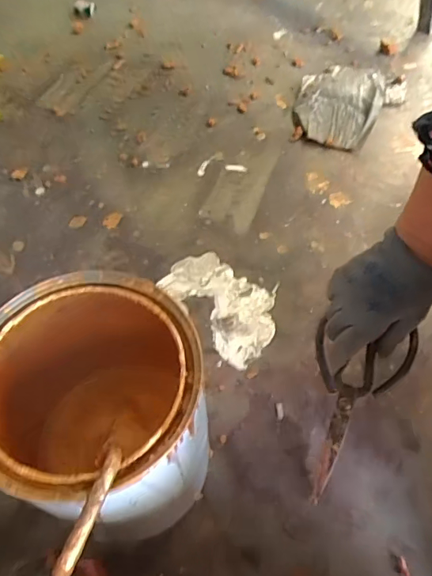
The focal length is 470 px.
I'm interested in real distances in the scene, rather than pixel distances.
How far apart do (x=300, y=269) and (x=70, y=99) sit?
1.821 ft

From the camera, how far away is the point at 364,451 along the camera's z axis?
480mm

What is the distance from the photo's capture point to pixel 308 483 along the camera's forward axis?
0.466 metres

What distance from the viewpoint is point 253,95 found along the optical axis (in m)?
0.848

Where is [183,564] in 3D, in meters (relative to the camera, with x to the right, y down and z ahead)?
(-0.030, 0.253, 0.422)

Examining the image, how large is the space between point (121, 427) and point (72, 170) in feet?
1.508

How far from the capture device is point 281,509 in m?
0.452

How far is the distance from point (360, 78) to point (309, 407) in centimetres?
63.8

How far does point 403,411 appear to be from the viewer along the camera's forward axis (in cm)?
50.5

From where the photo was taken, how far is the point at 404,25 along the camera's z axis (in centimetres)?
98.8

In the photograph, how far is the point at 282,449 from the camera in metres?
0.486

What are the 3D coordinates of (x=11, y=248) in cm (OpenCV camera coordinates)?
(-29.1, -5.7, 65.4)

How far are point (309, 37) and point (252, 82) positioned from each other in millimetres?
196

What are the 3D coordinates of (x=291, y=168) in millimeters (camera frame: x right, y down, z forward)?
(118, -187, 739)

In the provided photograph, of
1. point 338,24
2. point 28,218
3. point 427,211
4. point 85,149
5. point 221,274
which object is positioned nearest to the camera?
point 427,211

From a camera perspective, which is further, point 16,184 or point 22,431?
point 16,184

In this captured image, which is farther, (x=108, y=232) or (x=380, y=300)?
(x=108, y=232)

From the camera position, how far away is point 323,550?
428mm

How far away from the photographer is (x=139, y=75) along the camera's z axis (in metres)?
0.907

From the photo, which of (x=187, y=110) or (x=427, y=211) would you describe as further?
(x=187, y=110)

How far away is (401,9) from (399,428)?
0.925 m

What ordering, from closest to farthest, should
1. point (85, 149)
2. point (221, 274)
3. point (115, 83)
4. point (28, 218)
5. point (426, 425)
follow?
point (426, 425)
point (221, 274)
point (28, 218)
point (85, 149)
point (115, 83)

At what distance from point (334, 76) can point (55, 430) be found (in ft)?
2.551
